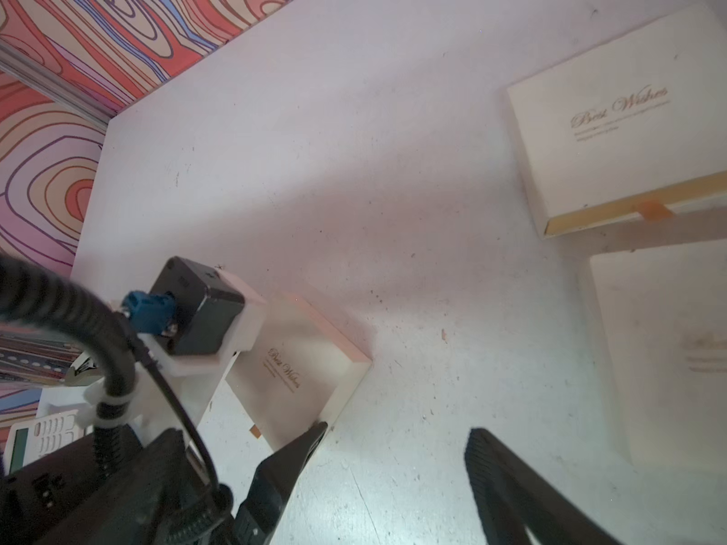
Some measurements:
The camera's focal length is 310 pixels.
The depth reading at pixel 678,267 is 167 mm.
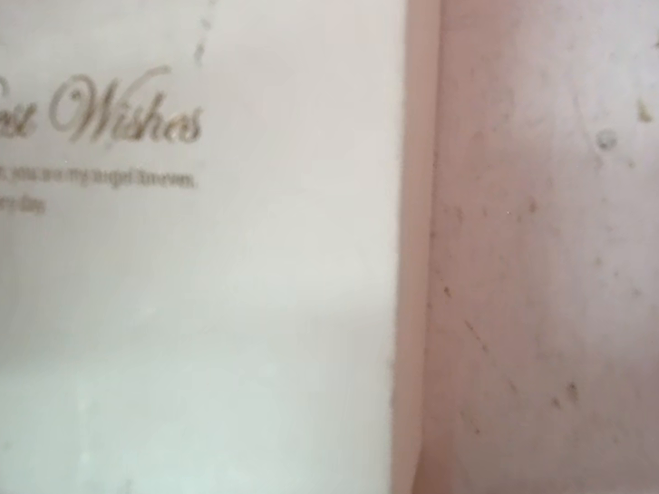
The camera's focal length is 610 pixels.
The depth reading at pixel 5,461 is 97 mm.
